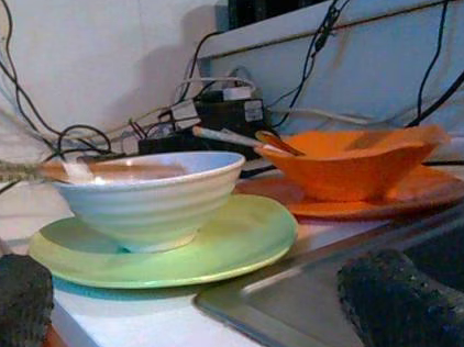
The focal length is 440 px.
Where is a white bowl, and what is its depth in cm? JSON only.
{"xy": [146, 214], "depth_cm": 30.9}
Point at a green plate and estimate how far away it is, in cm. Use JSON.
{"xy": [252, 231], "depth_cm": 35.8}
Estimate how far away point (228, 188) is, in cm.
32.7
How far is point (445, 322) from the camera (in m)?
0.07
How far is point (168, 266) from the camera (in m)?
0.32
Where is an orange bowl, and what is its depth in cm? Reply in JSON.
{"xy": [366, 178], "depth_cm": 40.9}
